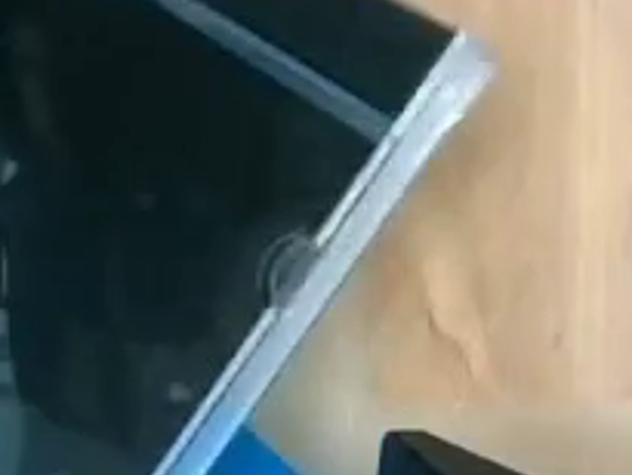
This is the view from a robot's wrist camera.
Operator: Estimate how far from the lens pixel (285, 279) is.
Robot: 133 millimeters.
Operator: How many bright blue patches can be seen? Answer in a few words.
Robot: just one
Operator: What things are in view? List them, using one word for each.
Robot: panel, wood, gripper
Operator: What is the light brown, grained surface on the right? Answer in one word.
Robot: wood
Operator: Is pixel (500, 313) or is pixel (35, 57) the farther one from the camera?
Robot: Pixel (35, 57).
